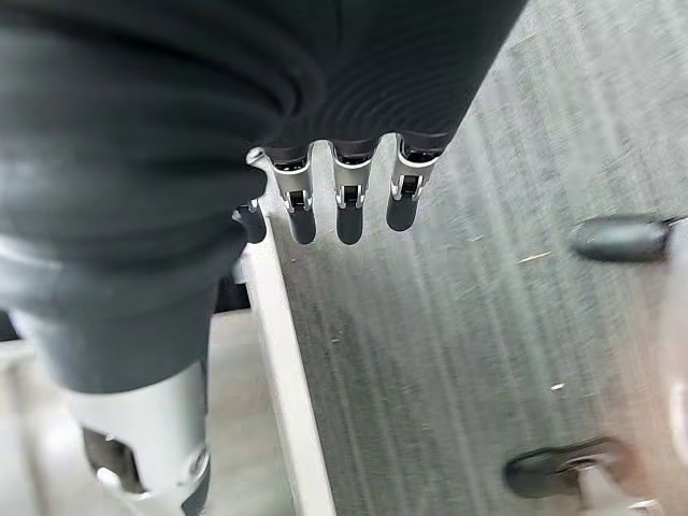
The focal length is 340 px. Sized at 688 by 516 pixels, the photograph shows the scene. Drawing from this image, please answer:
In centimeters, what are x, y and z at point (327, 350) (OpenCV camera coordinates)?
(0.0, 17.9, 81.5)

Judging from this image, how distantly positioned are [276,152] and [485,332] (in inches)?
24.29

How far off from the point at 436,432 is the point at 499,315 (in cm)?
27.2

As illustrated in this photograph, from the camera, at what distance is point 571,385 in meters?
0.57

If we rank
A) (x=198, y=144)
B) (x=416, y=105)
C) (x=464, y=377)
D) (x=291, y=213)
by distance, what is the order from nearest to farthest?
(x=198, y=144) < (x=416, y=105) < (x=291, y=213) < (x=464, y=377)

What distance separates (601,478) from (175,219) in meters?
0.78

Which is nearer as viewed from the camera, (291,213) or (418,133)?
(418,133)

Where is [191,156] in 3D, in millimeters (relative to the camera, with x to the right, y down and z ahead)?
(-21, -19, 53)

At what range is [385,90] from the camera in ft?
0.25

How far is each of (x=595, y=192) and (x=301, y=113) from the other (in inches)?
25.61

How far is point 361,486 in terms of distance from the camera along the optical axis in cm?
79.3

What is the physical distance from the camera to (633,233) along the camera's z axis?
526 millimetres

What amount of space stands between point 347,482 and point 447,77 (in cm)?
90.8

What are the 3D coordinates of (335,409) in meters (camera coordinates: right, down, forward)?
(0.021, 0.317, 0.815)

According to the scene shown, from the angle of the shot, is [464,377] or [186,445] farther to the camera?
[464,377]

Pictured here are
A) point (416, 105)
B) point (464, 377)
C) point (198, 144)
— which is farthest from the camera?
point (464, 377)

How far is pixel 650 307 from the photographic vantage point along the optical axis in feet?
1.71

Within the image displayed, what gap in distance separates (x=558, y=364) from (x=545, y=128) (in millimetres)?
401

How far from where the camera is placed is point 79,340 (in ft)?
0.17

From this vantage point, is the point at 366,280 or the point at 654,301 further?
the point at 366,280

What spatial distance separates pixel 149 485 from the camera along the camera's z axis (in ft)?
0.22

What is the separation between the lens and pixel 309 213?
0.18 m

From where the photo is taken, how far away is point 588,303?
1.829 ft
